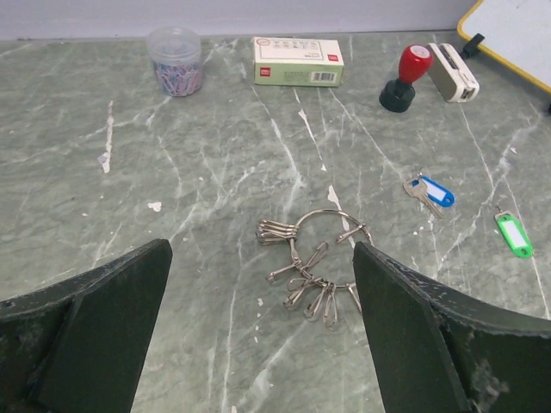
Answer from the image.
What would you say the width of the pale green box is (centimetres)? -> Something like 5.9 cm.
Do you think the pale green box or the green key is closer to the camera? -> It looks like the green key is nearer.
length the green key please
[centimetres] -> 6.0 cm end to end.
What is the maximum extent of the pale green box (centimetres)? -> Maybe 10.9 cm.
